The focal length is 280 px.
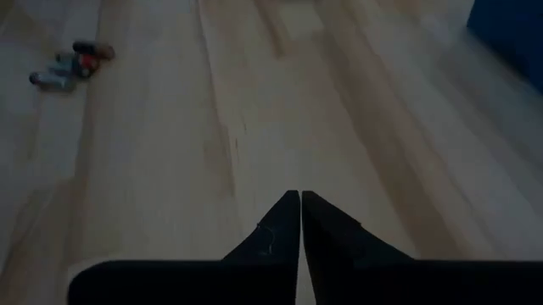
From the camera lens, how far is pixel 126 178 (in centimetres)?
23.3

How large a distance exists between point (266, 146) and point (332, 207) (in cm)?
15.1

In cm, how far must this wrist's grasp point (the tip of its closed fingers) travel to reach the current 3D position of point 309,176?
10.6

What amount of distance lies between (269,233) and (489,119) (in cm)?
23.9

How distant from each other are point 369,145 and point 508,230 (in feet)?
0.345

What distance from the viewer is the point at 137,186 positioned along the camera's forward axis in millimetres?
228

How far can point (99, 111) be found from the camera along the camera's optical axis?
278mm

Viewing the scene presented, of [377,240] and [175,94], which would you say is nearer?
[377,240]

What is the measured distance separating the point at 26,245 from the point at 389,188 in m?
0.284

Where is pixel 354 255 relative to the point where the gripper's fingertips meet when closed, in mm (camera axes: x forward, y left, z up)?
(-52, -6, -3)

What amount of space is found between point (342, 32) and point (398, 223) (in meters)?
0.208

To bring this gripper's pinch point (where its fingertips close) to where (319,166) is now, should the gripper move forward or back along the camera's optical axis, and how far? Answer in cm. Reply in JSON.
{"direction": "forward", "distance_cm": 10.8}

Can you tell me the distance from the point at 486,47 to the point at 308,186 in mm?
224

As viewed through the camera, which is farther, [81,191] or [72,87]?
[72,87]

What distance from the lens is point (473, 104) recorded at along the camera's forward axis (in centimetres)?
22.9

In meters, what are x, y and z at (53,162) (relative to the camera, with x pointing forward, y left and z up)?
(0.251, 0.204, -0.008)

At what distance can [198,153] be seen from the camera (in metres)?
0.237

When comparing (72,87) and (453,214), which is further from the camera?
(72,87)

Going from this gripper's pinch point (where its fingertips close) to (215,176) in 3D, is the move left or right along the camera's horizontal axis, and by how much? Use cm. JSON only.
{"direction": "left", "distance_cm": 5.8}

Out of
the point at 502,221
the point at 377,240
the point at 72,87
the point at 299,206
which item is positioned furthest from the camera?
the point at 72,87

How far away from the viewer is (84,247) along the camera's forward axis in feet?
0.676

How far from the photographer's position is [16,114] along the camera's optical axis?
28.9 centimetres

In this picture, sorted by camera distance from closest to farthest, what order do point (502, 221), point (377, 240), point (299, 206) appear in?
1. point (377, 240)
2. point (299, 206)
3. point (502, 221)

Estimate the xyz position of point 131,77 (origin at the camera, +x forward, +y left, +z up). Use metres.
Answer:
(0.298, 0.156, 0.084)

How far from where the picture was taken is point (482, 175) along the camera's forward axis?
0.650 feet

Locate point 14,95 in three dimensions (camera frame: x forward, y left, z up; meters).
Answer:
(0.306, 0.293, 0.067)

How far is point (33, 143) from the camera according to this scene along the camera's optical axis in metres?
0.266
